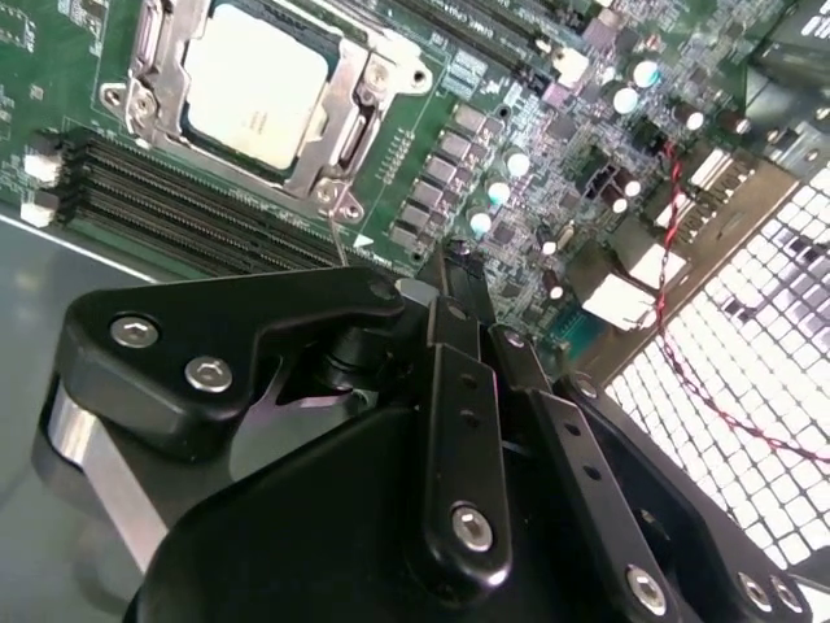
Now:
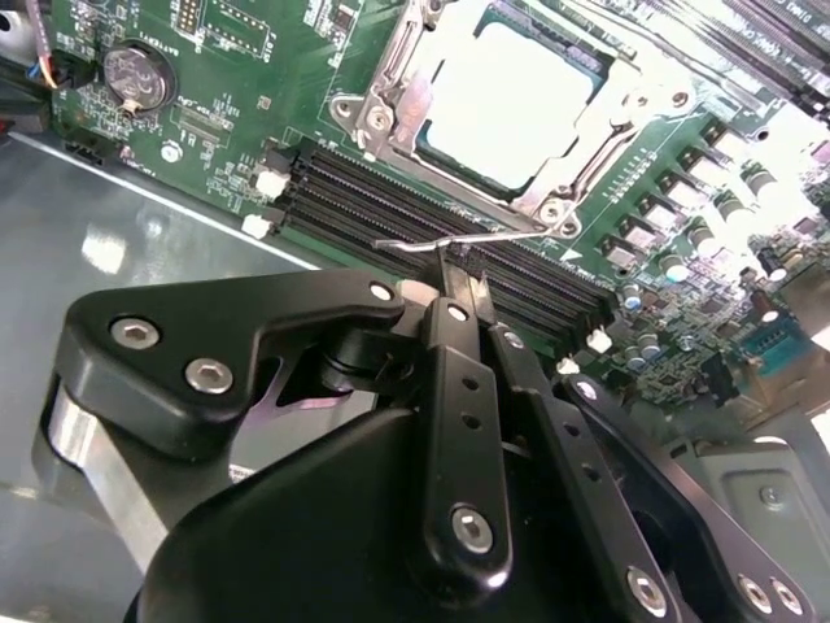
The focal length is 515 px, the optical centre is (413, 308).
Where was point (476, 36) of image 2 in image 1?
[211, 17]
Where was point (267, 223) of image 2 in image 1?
[47, 212]
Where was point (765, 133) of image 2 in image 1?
[505, 110]
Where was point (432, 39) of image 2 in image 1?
[174, 22]
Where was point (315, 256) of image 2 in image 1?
[116, 252]
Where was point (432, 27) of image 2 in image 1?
[171, 10]
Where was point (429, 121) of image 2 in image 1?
[187, 103]
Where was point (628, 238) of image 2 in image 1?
[405, 217]
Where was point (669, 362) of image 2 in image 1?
hidden
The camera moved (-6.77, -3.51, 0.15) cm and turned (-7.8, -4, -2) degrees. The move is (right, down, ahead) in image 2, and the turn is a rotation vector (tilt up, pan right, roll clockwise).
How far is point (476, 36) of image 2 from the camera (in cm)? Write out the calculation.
Match in image 1: (211, 17)
Lens distortion: small
With the camera's turn undone = (211, 17) rotated by (7.8, 4, 2) degrees = (247, -82)
Shift in x = 247 - 476 = -229 px
Pixels from centre = 247 - 413 = -166 px
Depth = (focal length * move right - pixels from centre * move ahead) / shift = (515 * (-6.77) - (-166) * 0.15) / (-229) = (-3486.55 - (-24.9)) / (-229) = -3461.65 / (-229) = 15.1 cm
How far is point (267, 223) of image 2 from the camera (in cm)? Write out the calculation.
Match in image 1: (47, 212)
Lens distortion: small
With the camera's turn undone = (47, 212) rotated by (7.8, 4, 2) degrees = (91, 131)
Shift in x = 91 - 267 = -176 px
Pixels from centre = 91 - 413 = -322 px
Depth = (focal length * move right - pixels from centre * move ahead) / shift = (515 * (-6.77) - (-322) * 0.15) / (-176) = (-3486.55 - (-48.3)) / (-176) = -3438.25 / (-176) = 19.5 cm
